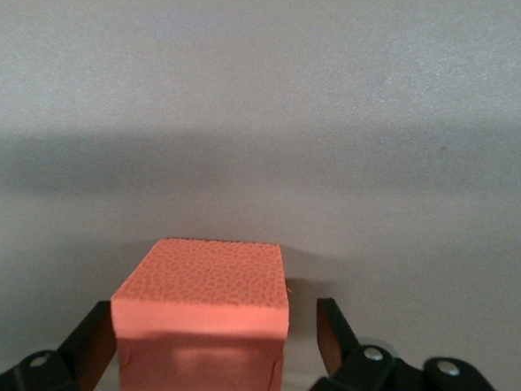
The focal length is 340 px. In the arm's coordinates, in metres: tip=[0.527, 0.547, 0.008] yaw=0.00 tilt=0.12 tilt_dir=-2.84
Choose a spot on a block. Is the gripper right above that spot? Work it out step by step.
Block: at (201, 309)
Going straight down, the gripper lands at: (217, 304)
Error right in the picture ≈ 0.003 m
Error up in the picture ≈ 0.024 m
Picture right, in the arm's axes = (cos(yaw), sin(yaw)) = (cos(0.00), sin(0.00)) = (1.000, 0.000)
Picture up, in the arm's axes = (-sin(yaw), cos(yaw)) = (0.000, 1.000)
Move = error right × picture right + error up × picture up = 0.003 × (1.000, 0.000) + 0.024 × (0.000, 1.000) = (0.003, 0.024) m
New position = tip + move = (0.527, 0.547) + (0.003, 0.024) = (0.530, 0.571) m
Distance to move = √(0.003² + 0.024²) = 0.024 m
Lined up (within 0.02 m)? 0.024 ≥ 0.02, so no
